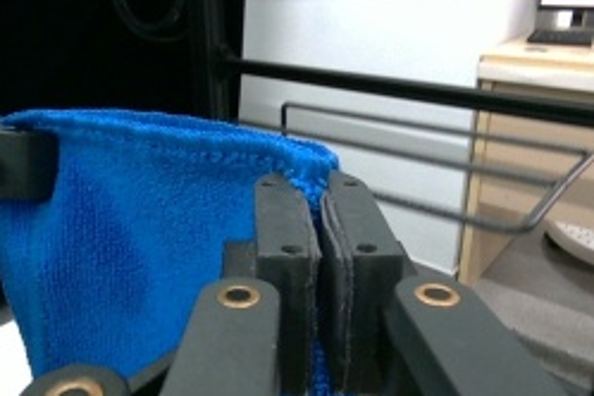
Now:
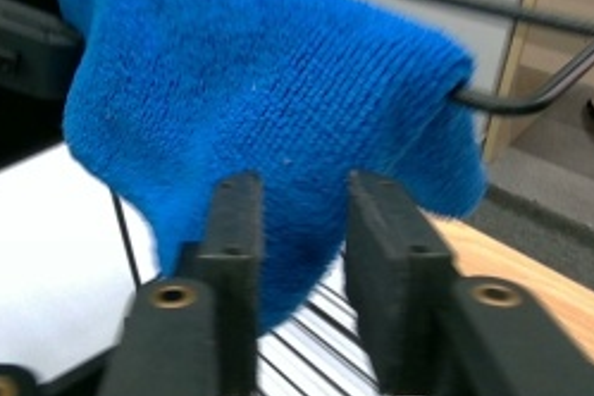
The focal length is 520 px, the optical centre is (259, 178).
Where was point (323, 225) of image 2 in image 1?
moved
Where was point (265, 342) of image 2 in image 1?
out of view
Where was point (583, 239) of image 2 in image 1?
[566, 366]
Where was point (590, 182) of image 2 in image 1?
[561, 309]
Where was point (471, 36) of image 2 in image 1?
[433, 179]
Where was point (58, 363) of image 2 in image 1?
out of view
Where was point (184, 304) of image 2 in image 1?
on the gripper
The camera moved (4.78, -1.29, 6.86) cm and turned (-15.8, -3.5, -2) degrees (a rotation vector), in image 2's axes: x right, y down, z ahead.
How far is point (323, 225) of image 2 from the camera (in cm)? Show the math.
Match in image 1: it moved, so can't triangulate
Depth by eye: about 13.9 cm
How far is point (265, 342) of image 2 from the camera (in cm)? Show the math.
Match in image 1: out of view, so can't triangulate
Depth by eye: about 37.1 cm
